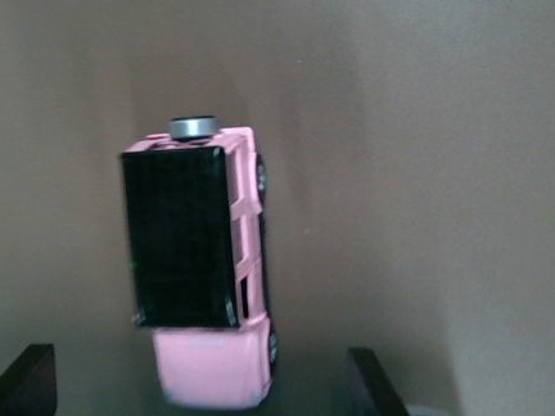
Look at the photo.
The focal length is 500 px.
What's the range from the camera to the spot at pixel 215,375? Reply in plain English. About 0.174 metres.
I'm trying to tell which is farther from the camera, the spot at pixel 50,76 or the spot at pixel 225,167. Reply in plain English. I think the spot at pixel 50,76.
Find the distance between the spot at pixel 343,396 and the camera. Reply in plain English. Somewhere near 0.202 metres.
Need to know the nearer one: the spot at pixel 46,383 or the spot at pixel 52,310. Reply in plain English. the spot at pixel 46,383
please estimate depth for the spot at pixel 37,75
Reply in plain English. Somewhere near 0.200 metres.
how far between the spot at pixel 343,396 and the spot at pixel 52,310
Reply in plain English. Somewhere around 0.133 metres.
